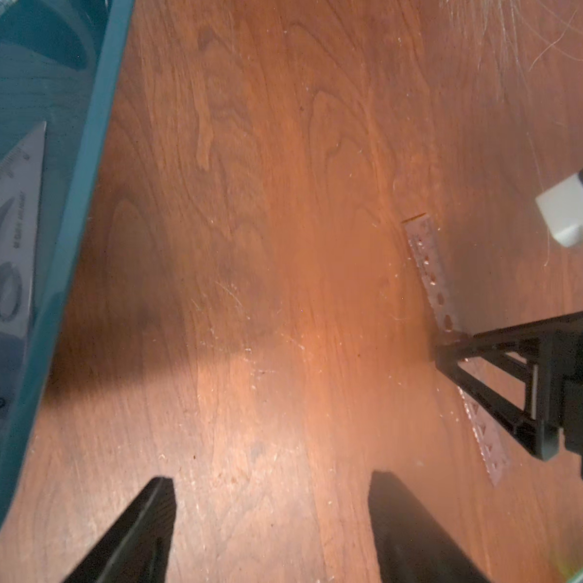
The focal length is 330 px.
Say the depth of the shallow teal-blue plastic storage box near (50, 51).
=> 153 millimeters
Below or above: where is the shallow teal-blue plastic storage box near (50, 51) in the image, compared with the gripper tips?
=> above
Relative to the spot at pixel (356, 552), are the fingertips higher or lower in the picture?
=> higher
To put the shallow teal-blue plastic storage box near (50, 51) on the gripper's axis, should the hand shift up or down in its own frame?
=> up
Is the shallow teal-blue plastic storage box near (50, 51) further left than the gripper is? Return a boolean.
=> true
